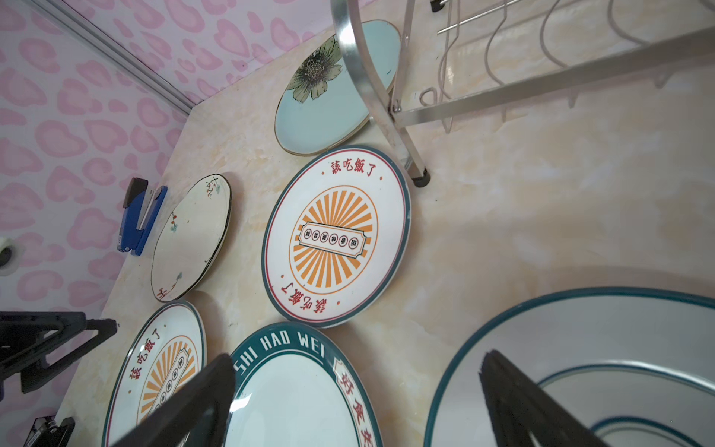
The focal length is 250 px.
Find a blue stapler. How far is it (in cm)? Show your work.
Pixel: (142, 200)
Endpoints: (125, 251), (148, 187)
Span in pixels = √((148 - 125)² + (251 - 187)²) = 68 px
True span ≈ 13.4 cm
Distance from the camera = focal length × true span / span in pixels = 250 × 13.4 / 68 = 49.3 cm
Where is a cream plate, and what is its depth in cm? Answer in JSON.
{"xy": [192, 235], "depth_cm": 42.7}
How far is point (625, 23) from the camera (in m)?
0.193
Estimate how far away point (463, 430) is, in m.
0.145
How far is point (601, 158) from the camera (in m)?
0.170
